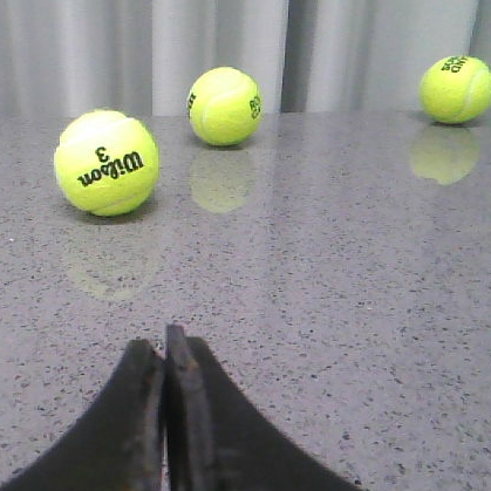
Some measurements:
[INFO] the Wilson ball width, estimated: 0.069 m
[INFO] the Wilson ball distance from lens: 0.357 m
